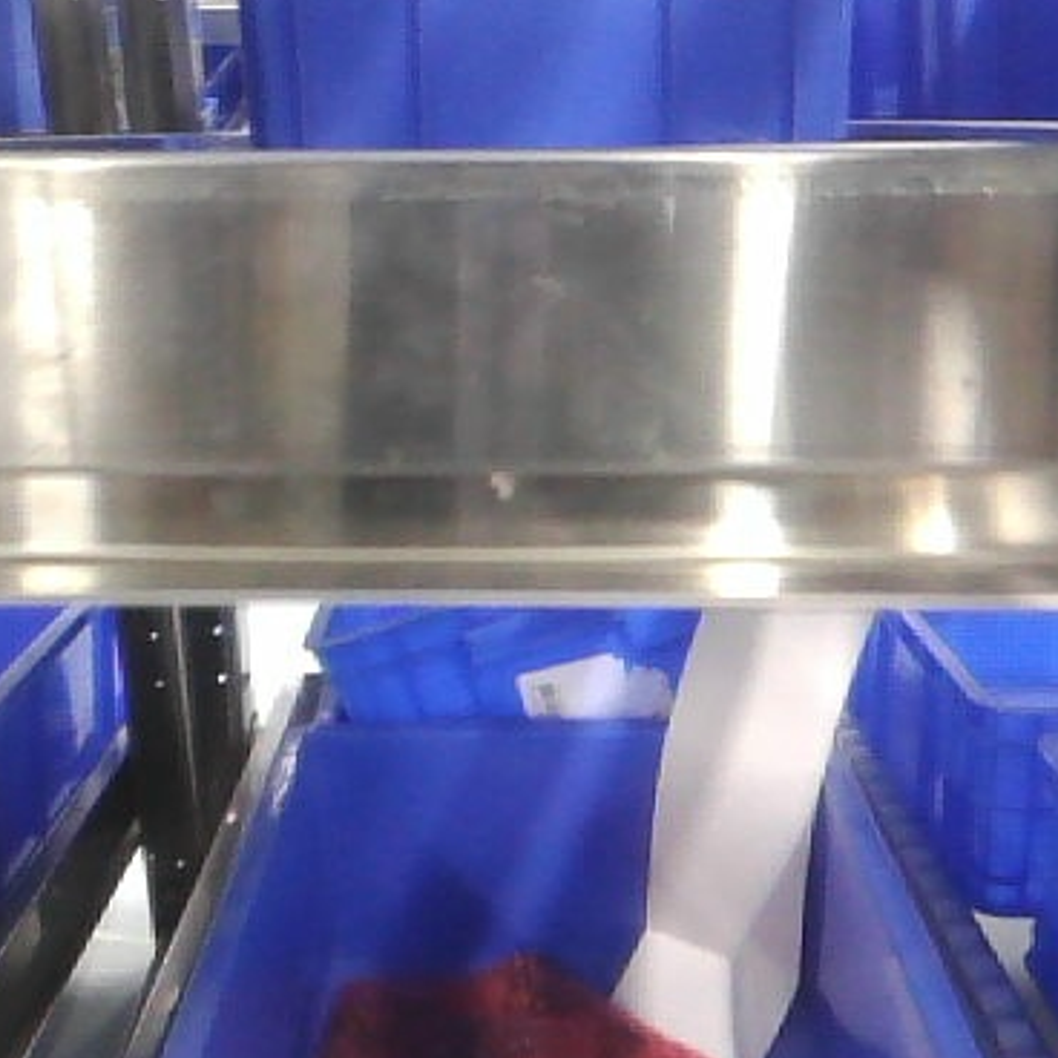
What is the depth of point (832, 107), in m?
0.786
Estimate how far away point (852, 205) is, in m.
0.296
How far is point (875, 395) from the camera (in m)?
0.305
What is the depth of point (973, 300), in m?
0.301
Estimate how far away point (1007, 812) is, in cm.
100.6
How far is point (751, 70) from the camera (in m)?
0.774
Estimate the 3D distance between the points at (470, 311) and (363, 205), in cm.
3.2
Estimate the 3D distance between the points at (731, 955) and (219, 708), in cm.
56.3
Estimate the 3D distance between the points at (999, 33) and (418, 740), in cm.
58.3
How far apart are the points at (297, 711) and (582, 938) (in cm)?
50.3
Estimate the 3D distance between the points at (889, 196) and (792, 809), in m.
0.627
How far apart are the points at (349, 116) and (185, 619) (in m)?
0.562
